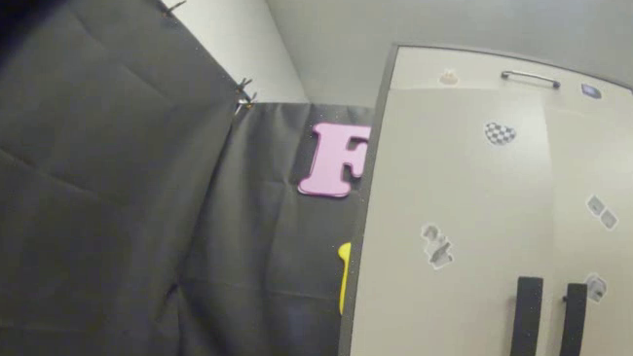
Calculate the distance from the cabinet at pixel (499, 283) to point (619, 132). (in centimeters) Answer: 43.6 cm
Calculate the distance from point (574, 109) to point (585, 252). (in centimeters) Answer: 32.0 cm
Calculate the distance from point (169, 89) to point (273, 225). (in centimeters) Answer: 66.3 cm
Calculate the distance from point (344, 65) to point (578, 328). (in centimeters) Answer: 267.0 cm
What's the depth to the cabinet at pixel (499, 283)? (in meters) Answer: 0.323 m
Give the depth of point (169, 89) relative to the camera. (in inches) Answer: 37.9 in
